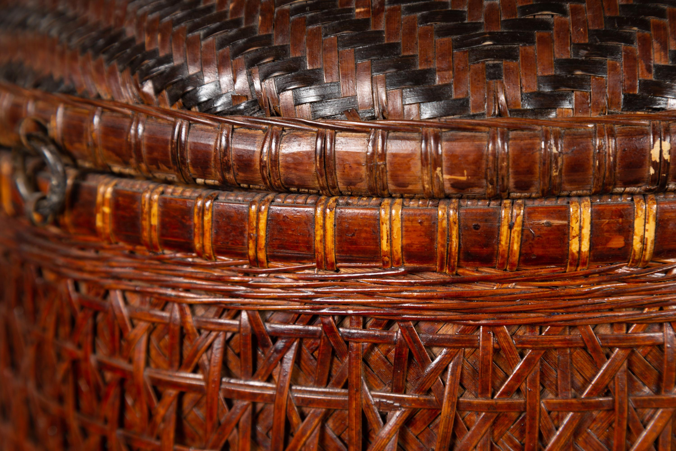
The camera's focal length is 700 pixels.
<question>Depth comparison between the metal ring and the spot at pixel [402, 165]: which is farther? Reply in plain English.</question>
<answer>I think the metal ring.</answer>
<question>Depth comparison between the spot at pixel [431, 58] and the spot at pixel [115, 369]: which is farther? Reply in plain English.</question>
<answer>I think the spot at pixel [115, 369].</answer>
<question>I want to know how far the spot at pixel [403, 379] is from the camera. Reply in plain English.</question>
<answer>It's roughly 174 millimeters from the lens.</answer>
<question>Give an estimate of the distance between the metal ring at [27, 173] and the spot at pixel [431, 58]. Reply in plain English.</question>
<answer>127 millimeters or so.</answer>
